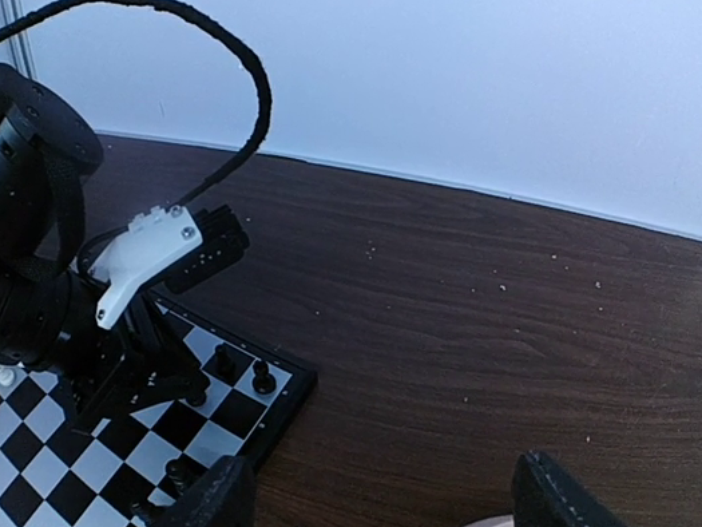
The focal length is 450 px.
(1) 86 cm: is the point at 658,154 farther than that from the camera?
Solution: No.
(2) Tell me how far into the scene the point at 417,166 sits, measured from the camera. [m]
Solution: 0.588
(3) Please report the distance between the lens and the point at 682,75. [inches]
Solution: 15.9
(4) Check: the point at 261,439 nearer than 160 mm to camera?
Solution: No.
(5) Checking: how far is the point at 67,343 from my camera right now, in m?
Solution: 0.201
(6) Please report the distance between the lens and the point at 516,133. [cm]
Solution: 52.0
